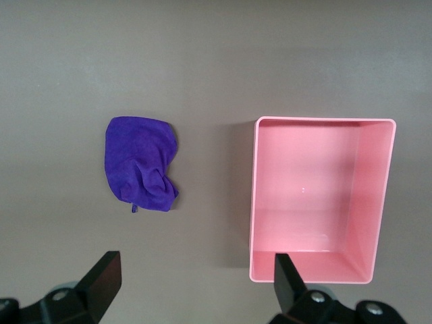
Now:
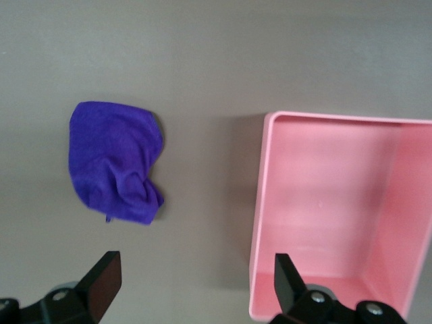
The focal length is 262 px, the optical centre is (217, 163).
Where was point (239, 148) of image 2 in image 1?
[236, 148]
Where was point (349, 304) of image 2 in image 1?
[331, 270]
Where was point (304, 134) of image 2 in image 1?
[286, 135]
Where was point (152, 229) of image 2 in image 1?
[170, 217]
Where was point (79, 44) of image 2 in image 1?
[114, 75]
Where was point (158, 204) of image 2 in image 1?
[174, 195]
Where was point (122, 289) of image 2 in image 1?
[144, 271]
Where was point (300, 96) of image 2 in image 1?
[280, 106]
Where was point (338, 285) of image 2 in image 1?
[322, 258]
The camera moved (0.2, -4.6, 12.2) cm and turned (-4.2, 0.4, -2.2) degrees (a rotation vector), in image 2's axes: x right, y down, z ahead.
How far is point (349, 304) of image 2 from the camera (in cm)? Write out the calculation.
Match in image 1: (331, 270)
Lens distortion: small
With the camera's turn undone = (331, 270) rotated by (4.2, -0.4, 2.2) degrees = (322, 252)
Parallax in y = 252 - 304 = -52 px
Pixels from centre = 252 - 163 = 89 px
Depth = (focal length × move down - pixels from centre × move ahead) / parallax = (262 × (-4.6) - 89 × 12.2) / (-52) = (-1205.2 - 1085.8) / (-52) = -2291 / (-52) = 44.1 cm
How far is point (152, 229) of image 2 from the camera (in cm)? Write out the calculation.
Match in image 1: (170, 217)
Lens distortion: small
With the camera's turn undone = (170, 217) rotated by (4.2, -0.4, 2.2) degrees = (167, 195)
Parallax in y = 195 - 229 = -34 px
Pixels from centre = 195 - 163 = 32 px
Depth = (focal length × move down - pixels from centre × move ahead) / parallax = (262 × (-4.6) - 32 × 12.2) / (-34) = (-1205.2 - 390.4) / (-34) = -1595.6 / (-34) = 46.9 cm
